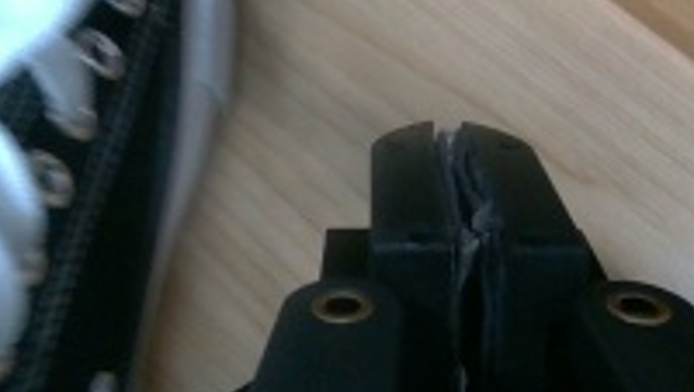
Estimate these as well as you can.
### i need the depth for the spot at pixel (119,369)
The camera is 136 mm from the spot at pixel (119,369).

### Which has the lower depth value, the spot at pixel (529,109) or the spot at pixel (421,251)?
The spot at pixel (421,251), it seems.

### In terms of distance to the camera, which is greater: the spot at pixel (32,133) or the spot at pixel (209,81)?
The farther one is the spot at pixel (209,81).

